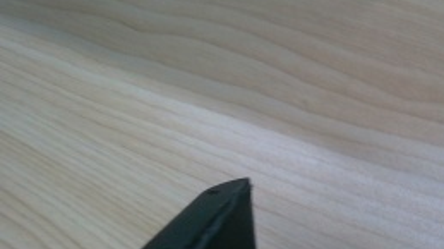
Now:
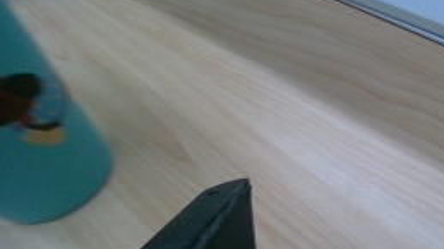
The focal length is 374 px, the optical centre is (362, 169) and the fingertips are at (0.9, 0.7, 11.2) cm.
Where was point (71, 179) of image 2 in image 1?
out of view
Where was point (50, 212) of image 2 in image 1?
out of view
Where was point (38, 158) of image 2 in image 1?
out of view
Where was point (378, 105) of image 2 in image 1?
[134, 39]
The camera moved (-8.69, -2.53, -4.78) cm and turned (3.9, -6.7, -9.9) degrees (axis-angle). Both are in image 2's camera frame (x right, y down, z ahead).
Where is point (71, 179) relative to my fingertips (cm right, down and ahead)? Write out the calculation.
Same point in image 1: out of view, so can't triangulate
Depth by eye ≈ 18.9 cm
Right of the camera ≈ -14.9 cm
Down from the camera ≈ 0.5 cm
From the fingertips = (right, down, depth) - fingertips = (-14.9, 0.5, 18.9) - (0.9, 0.7, 11.2) = (-15.8, -0.2, 7.7) cm
Between the fingers? no
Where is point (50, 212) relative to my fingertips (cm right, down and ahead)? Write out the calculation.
Same point in image 1: out of view, so can't triangulate
Depth by eye ≈ 18.9 cm
Right of the camera ≈ -16.0 cm
Down from the camera ≈ 2.2 cm
From the fingertips = (right, down, depth) - fingertips = (-16.0, 2.2, 18.9) - (0.9, 0.7, 11.2) = (-16.9, 1.5, 7.7) cm
Between the fingers? no
